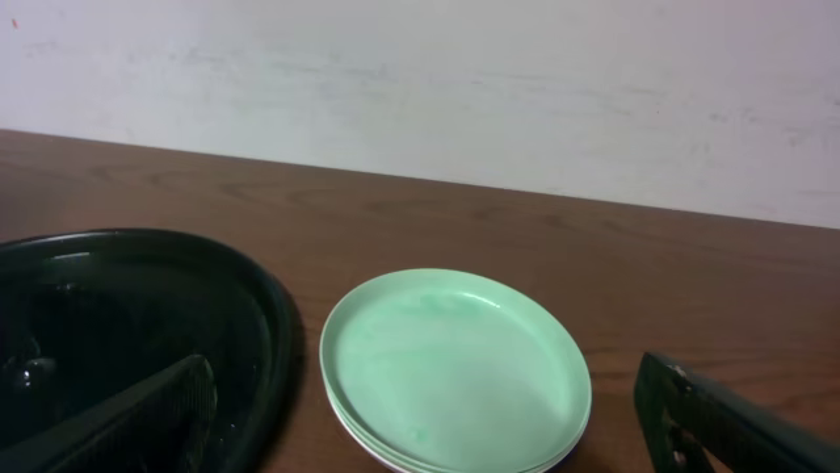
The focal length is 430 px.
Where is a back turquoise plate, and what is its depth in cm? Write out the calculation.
Pixel: (453, 365)
Opposite edges: (323, 370), (587, 370)
Size in pixels = 587 - 323 = 264 px
Actual size ≈ 18.1 cm
Depth = focal length * actual size / size in pixels = 430 * 18.1 / 264 = 29.5 cm
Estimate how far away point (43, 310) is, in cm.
33.8
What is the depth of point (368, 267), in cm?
42.4
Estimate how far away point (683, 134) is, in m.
0.541
